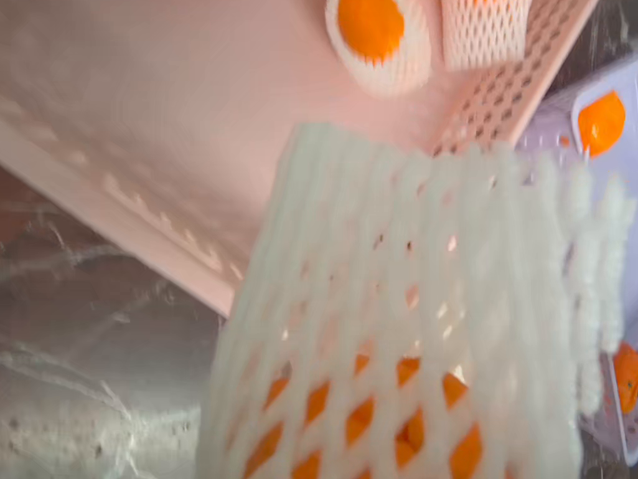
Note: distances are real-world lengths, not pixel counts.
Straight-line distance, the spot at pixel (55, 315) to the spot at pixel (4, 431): 2.3 inches.
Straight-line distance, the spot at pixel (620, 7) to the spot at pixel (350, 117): 14.5 inches.
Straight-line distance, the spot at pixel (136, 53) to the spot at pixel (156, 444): 8.3 inches.
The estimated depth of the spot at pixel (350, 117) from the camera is 11.5 inches.
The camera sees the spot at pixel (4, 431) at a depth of 9.3 inches.
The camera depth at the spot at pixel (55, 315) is 9.4 inches.
